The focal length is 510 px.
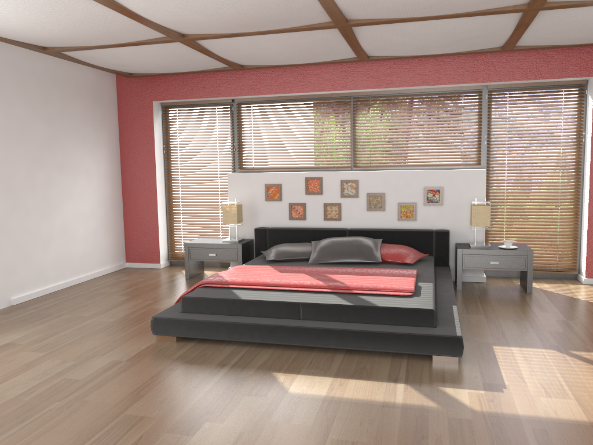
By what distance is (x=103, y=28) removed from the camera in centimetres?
393

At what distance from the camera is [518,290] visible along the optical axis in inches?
201

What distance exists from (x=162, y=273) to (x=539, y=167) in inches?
176

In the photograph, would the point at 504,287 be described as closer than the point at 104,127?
Yes

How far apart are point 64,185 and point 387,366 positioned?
4.08m

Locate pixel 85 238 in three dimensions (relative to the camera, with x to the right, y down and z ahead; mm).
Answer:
(-2430, 183, 5912)

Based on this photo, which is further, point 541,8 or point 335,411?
point 541,8

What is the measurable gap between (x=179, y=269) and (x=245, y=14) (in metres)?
3.73

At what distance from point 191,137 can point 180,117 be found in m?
0.32

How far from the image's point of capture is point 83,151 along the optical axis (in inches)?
231

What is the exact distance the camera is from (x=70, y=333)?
401 centimetres

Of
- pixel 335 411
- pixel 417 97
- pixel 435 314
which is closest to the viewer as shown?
pixel 335 411

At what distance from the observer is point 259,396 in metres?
2.85

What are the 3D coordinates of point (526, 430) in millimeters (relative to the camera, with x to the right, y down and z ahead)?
(1086, 985, 2430)

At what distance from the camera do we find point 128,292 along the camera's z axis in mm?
5325

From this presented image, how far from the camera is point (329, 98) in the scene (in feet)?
19.8

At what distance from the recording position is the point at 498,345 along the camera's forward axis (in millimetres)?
3574

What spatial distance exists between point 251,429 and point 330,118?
4195 millimetres

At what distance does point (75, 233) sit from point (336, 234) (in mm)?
2917

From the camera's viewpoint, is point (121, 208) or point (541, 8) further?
point (121, 208)

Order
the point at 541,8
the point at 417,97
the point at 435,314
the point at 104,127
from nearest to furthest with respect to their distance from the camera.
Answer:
1. the point at 435,314
2. the point at 541,8
3. the point at 417,97
4. the point at 104,127

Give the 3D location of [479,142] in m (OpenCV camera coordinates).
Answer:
(2.00, -0.88, 5.61)

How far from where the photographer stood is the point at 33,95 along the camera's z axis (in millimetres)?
5117
